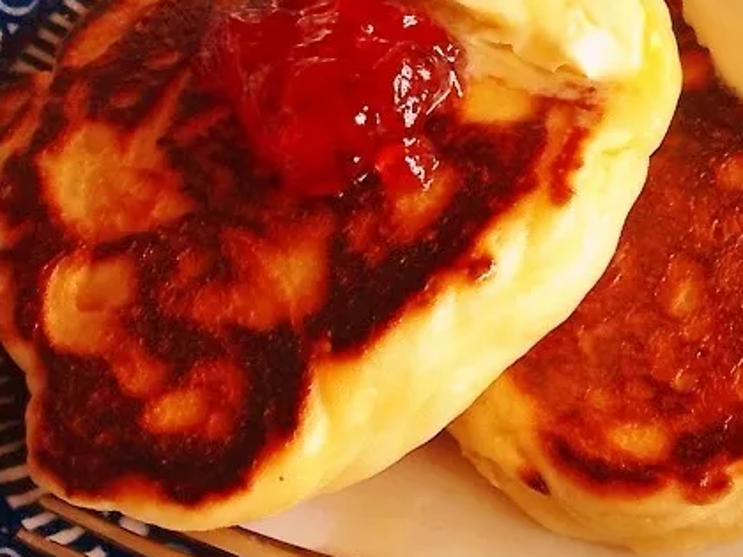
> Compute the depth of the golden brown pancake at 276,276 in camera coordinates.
12.7 inches.
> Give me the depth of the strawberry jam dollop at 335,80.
12.6 inches.
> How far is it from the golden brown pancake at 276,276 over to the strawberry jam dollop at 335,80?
1.0 inches.
